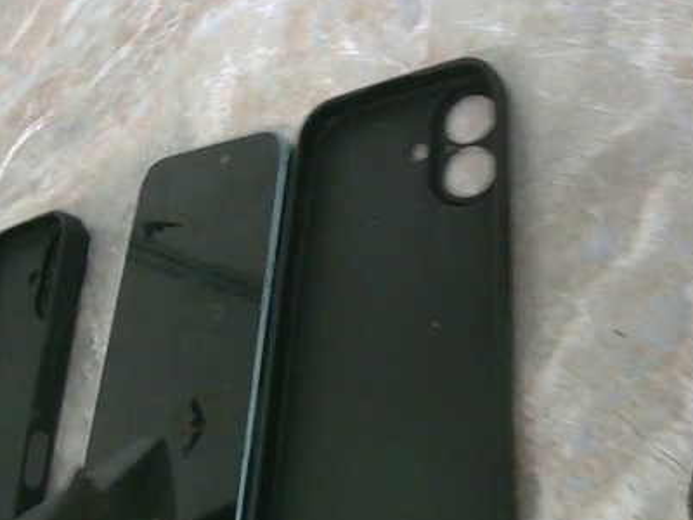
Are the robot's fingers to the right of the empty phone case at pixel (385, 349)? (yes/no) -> Yes
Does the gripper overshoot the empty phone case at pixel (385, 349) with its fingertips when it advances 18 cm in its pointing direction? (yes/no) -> Yes
